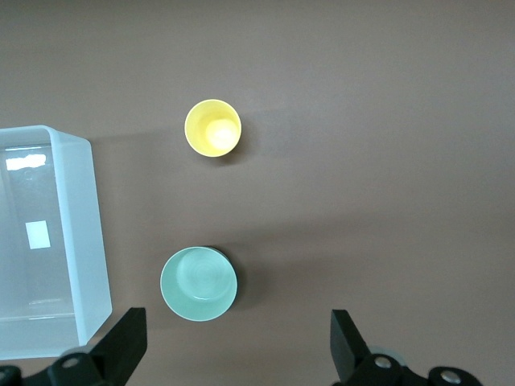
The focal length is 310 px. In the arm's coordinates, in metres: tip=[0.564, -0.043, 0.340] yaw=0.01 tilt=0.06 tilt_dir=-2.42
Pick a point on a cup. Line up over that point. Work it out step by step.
Cup: pixel (213, 127)
Where the gripper would land: (263, 207)
Gap right in the picture ≈ -0.073 m
Gap up in the picture ≈ 0.130 m
Picture right, in the arm's axes = (cos(yaw), sin(yaw)) = (cos(0.01), sin(0.01)) = (1.000, 0.010)
Picture up, in the arm's axes = (-sin(yaw), cos(yaw)) = (-0.010, 1.000)
Move = gap right · picture right + gap up · picture up = -0.073 · (1.000, 0.010) + 0.130 · (-0.010, 1.000) = (-0.074, 0.129) m
Goal = tip + move = (0.564, -0.043) + (-0.074, 0.129) = (0.490, 0.086) m
Length of the move = √((-0.074)² + 0.129²) = 0.149 m
Lined up to begin with (within 0.02 m)? 0.149 ≥ 0.02, so no
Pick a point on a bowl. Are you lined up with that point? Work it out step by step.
Bowl: pixel (199, 284)
Where the gripper would land: (263, 207)
Gap right in the picture ≈ -0.109 m
Gap up in the picture ≈ -0.128 m
Picture right, in the arm's axes = (cos(yaw), sin(yaw)) = (cos(0.01), sin(0.01)) = (1.000, 0.010)
Picture up, in the arm's axes = (-sin(yaw), cos(yaw)) = (-0.010, 1.000)
Move = gap right · picture right + gap up · picture up = -0.109 · (1.000, 0.010) + (-0.128) · (-0.010, 1.000) = (-0.108, -0.129) m
Goal = tip + move = (0.564, -0.043) + (-0.108, -0.129) = (0.456, -0.172) m
Length of the move = √((-0.108)² + (-0.129)²) = 0.168 m
Lined up (within 0.02 m)? 0.168 ≥ 0.02, so no
